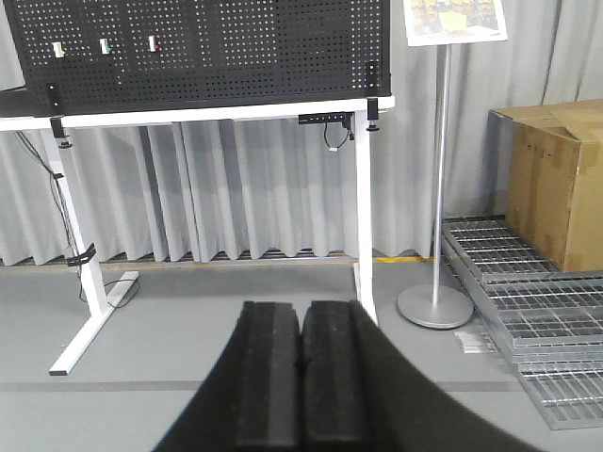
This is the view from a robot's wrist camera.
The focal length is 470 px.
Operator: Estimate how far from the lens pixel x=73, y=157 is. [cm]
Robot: Pixel x=73, y=157 sits about 215.5 centimetres away.
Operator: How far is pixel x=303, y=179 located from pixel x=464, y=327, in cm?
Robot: Approximately 91.8 centimetres.
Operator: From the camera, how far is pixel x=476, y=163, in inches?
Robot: Close to 86.3 inches.
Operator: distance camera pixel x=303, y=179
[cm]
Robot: I'd estimate 213.6 centimetres.
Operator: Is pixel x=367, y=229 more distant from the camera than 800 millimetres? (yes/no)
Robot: Yes.
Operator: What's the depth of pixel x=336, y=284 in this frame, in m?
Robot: Looks like 2.028 metres.
